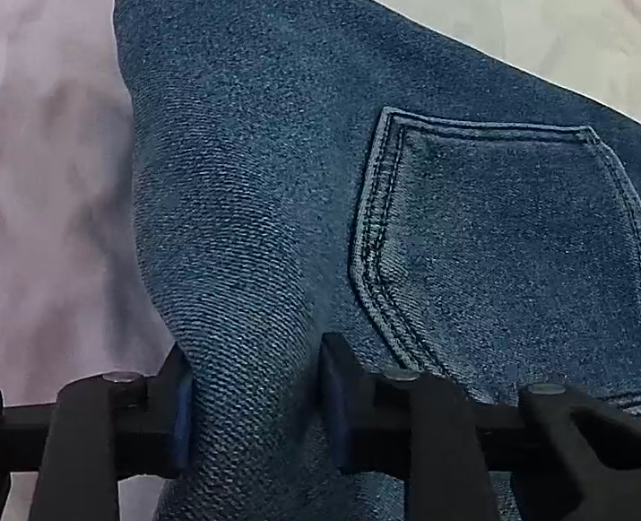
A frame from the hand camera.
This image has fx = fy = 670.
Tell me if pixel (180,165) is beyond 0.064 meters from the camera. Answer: yes
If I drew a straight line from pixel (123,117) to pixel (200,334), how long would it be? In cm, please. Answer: roughly 15 centimeters
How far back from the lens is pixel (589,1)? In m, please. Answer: Looks like 0.53 meters.
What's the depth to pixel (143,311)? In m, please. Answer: About 0.23 meters.
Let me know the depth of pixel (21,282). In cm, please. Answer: The camera is 21 centimeters from pixel (21,282).
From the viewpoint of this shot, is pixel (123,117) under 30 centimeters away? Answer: yes
